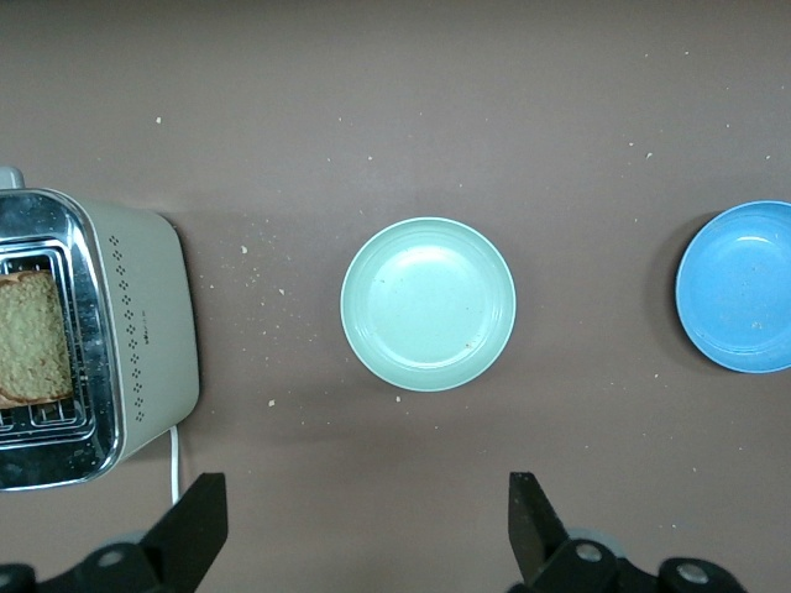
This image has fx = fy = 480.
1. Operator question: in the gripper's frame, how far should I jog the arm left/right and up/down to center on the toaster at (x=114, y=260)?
It's 0.235 m left and 0.076 m up.
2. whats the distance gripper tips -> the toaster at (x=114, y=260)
The gap is 0.353 m.
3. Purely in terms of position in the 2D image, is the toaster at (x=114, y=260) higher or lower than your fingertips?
The toaster at (x=114, y=260) is higher in the 2D image.
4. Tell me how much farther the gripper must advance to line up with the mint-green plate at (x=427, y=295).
The mint-green plate is 0.400 m ahead.
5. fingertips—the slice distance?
My estimate: 0.352 m.
